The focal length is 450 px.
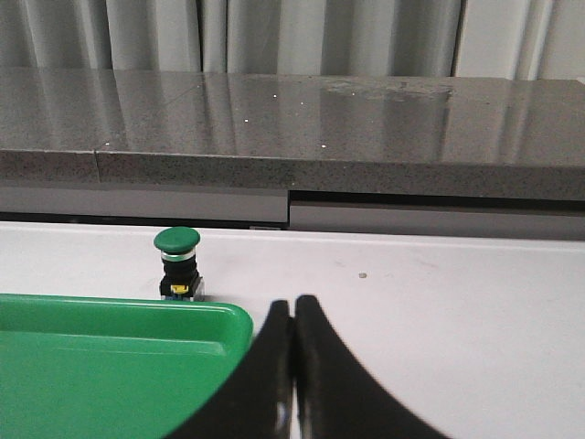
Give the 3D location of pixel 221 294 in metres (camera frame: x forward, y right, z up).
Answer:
(0.438, -0.066, -0.084)

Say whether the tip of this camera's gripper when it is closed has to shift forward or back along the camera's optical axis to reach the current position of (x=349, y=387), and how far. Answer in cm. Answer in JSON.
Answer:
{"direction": "back", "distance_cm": 4.3}

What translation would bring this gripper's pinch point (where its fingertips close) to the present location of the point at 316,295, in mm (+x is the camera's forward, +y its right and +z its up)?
(321, 23, -53)

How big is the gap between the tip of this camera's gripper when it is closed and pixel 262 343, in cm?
2.9

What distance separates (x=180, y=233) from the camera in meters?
0.393

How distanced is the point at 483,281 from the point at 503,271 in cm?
3.4

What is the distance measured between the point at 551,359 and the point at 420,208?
220 mm

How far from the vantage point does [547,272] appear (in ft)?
1.586

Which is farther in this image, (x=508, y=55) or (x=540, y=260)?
(x=508, y=55)

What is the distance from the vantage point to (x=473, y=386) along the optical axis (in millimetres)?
339

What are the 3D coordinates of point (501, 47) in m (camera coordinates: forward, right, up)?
(0.962, 0.448, 0.342)

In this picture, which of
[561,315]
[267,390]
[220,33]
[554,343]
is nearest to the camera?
[267,390]

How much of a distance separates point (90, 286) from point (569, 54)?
1.029 meters

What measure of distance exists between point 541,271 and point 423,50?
64.8 cm

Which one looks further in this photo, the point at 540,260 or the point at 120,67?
the point at 120,67

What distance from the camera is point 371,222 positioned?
0.554 metres

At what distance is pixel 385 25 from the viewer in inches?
36.96

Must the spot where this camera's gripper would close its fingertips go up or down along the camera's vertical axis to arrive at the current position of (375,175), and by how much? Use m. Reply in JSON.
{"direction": "up", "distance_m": 0.070}

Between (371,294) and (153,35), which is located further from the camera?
(153,35)

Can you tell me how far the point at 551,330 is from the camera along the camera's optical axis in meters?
0.398

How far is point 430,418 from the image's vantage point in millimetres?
314

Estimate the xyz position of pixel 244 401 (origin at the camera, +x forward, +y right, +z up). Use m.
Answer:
(0.070, -0.007, -0.030)

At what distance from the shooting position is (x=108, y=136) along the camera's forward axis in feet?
1.888

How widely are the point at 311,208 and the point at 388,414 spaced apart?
487mm

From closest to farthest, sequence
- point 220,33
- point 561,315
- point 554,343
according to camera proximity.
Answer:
point 554,343, point 561,315, point 220,33

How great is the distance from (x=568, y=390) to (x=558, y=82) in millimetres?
827

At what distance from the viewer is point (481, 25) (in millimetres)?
942
